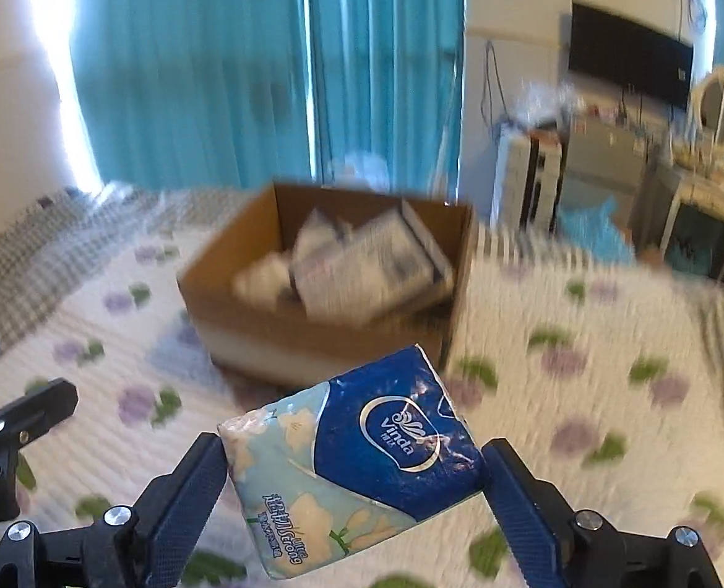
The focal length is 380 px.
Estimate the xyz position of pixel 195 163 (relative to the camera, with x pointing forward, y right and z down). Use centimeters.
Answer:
(139.8, -67.0, -55.1)

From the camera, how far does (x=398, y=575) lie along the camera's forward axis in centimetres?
19.7

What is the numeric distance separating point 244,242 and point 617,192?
5.884 feet

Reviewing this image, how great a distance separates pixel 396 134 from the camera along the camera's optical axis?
2124 mm

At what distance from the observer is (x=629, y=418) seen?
0.865 feet

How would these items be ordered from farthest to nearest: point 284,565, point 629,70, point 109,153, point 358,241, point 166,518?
point 629,70 → point 109,153 → point 358,241 → point 284,565 → point 166,518

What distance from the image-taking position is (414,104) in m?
2.018

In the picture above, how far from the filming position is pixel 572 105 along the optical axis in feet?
4.757

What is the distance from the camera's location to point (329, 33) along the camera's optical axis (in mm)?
1872

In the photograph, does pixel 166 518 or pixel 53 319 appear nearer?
pixel 166 518

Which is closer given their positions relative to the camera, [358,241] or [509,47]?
[358,241]

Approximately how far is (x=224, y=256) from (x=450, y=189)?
81.17 inches

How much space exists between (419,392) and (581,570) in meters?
0.072

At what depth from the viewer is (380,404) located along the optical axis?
0.361 ft

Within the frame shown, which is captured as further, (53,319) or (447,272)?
(53,319)

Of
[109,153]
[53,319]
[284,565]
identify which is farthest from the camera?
[109,153]

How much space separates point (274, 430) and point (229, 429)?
14 millimetres

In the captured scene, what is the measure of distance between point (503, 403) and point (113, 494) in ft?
1.129

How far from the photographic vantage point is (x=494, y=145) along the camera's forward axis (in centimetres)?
193.9

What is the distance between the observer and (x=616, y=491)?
209mm

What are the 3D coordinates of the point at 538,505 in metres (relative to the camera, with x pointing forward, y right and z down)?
(0.068, 0.039, 0.045)

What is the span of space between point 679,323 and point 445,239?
282 millimetres

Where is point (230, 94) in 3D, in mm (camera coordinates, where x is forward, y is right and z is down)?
(1477, -576, -912)
